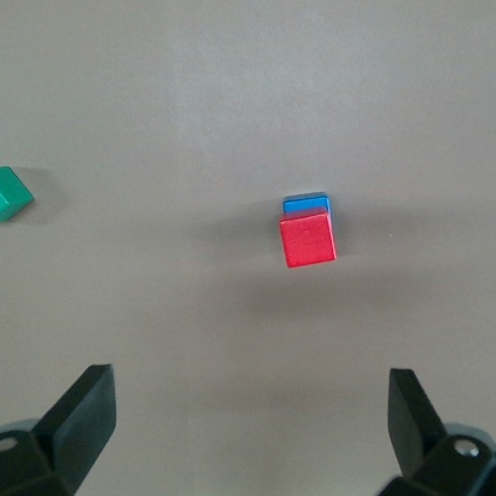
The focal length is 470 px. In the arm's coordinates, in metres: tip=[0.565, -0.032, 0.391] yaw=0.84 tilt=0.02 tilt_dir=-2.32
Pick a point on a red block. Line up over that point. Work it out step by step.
Red block: at (305, 229)
Spot straight below the gripper: (280, 234)
Offset right in the image: about 0.025 m
Offset up in the image: about 0.004 m
Image right, in the arm's axes = (cos(yaw), sin(yaw)) = (cos(0.84), sin(0.84)) = (0.667, 0.745)
Image up, in the arm's axes = (-sin(yaw), cos(yaw)) = (-0.745, 0.667)
Move = offset right * image right + offset up * image up = 0.025 * (0.667, 0.745) + 0.004 * (-0.745, 0.667) = (0.014, 0.021) m
Target = tip + move = (0.565, -0.032) + (0.014, 0.021) = (0.579, -0.011) m
Distance to move = sqrt(0.014^2 + 0.021^2) = 0.025 m
Lined up already (within 0.02 m)? 0.025 >= 0.02, so no
